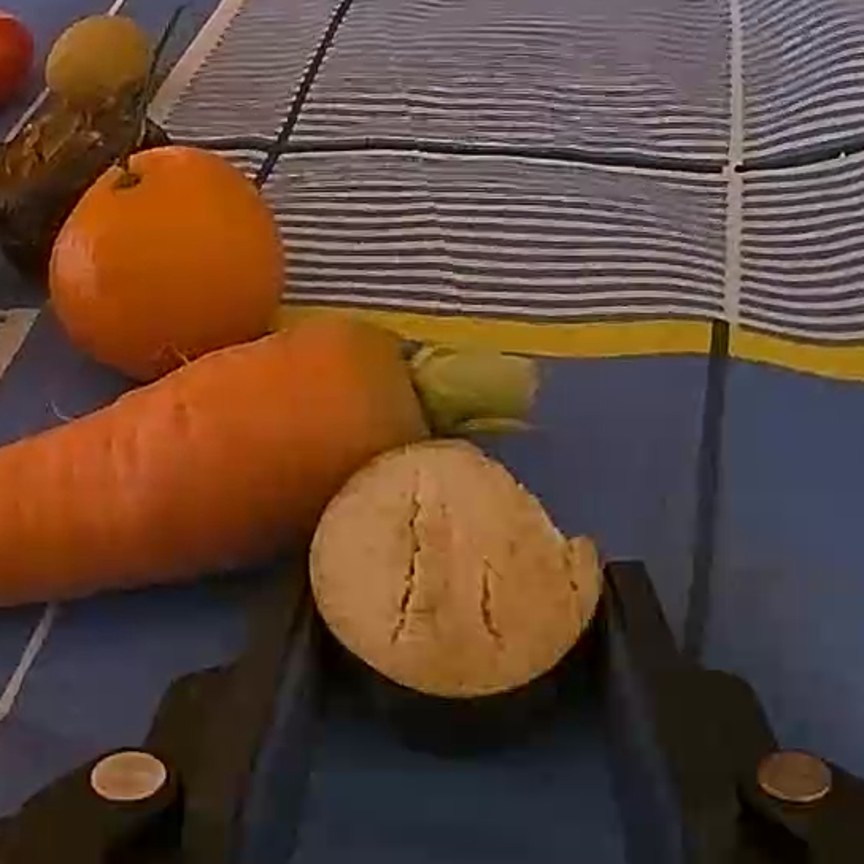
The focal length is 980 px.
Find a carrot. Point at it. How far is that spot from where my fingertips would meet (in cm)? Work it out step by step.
Where the fingertips would meet: at (465, 599), depth ≈ 12.9 cm
Carrot: at (218, 466), depth ≈ 12.0 cm
Forward = object depth - fingertip depth = 12.0 - 12.9 = -0.9 cm
Right of the fingertips ≈ -3.1 cm
Down from the fingertips ≈ -1.9 cm
Distance = √(forward² + right² + down²) = √((-0.9)² + (-3.1)² + (-1.9)²) = 3.7 cm
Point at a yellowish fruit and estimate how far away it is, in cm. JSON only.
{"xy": [102, 56], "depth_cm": 21.2}
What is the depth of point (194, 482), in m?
0.120
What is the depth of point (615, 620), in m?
0.105
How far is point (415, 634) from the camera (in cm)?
10.2
